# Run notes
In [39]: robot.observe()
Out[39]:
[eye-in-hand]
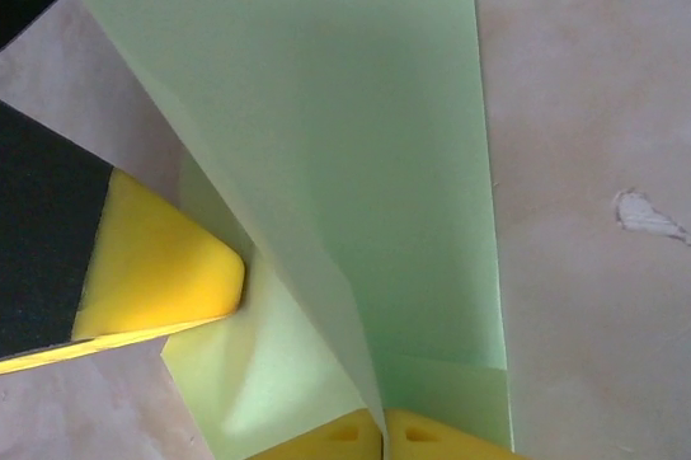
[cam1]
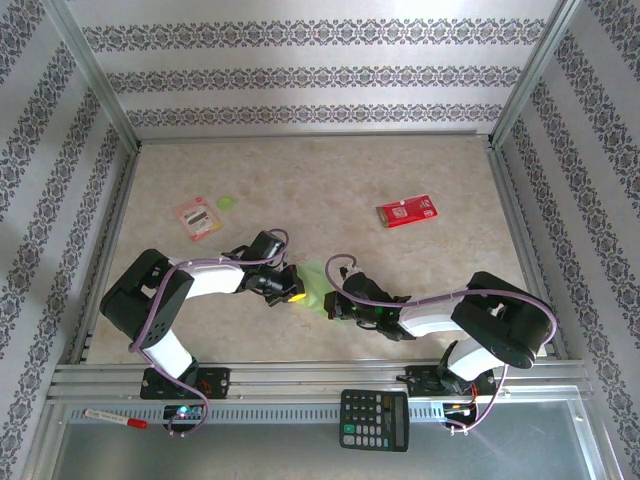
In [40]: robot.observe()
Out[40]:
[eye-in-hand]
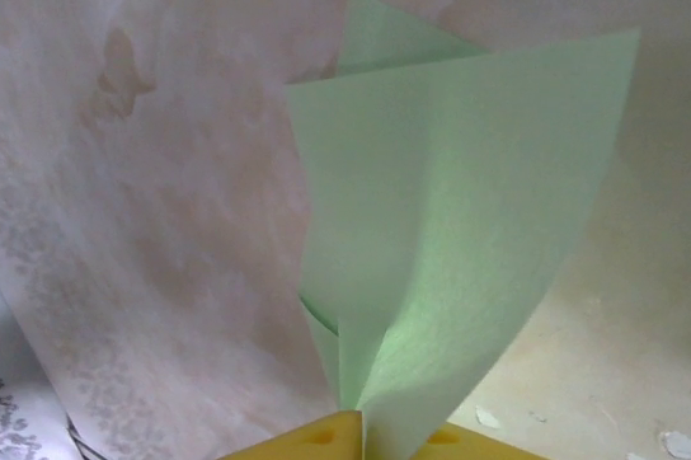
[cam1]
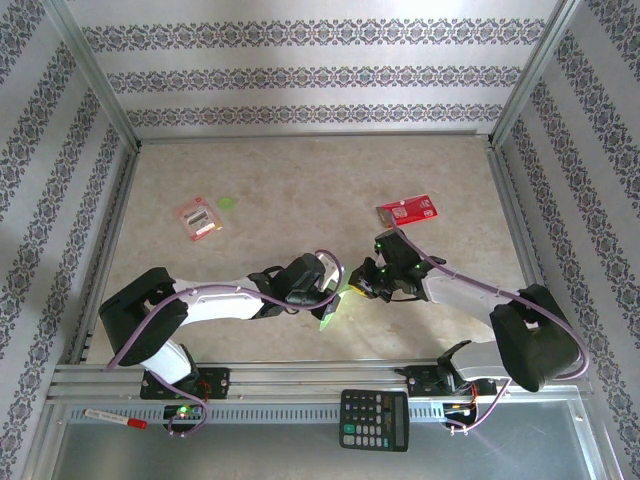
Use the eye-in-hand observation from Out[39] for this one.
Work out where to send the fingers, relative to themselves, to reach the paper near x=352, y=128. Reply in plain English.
0.6 centimeters left, 4.8 centimeters up and 4.1 centimeters forward to reach the paper near x=352, y=128.
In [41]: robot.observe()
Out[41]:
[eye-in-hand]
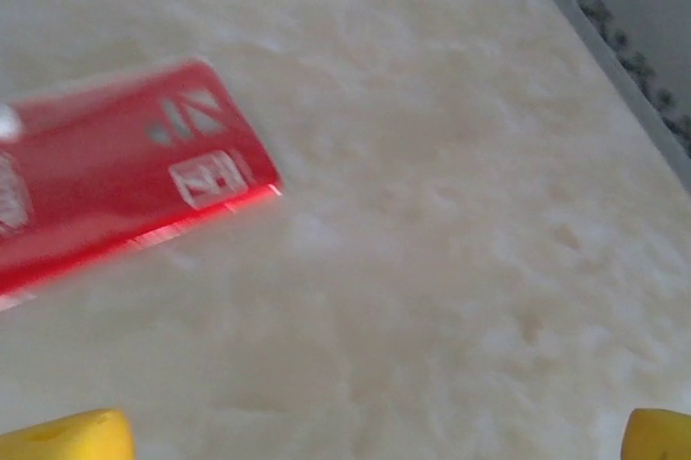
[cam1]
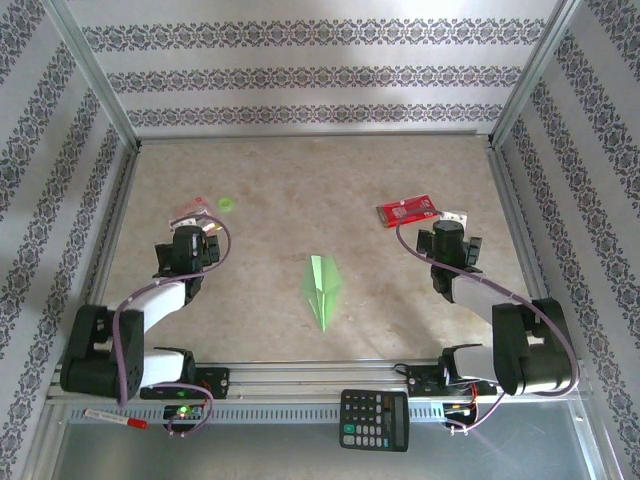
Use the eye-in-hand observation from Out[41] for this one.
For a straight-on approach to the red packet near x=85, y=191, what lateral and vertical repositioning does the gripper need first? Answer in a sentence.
Correction is 10.5 centimeters left and 1.3 centimeters up.
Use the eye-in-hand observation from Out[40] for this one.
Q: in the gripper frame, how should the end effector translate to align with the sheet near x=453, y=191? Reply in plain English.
1.6 centimeters right and 3.6 centimeters up to line up with the sheet near x=453, y=191.
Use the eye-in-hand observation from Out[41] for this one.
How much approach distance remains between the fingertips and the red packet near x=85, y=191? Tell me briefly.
10.0 centimeters along the approach axis.
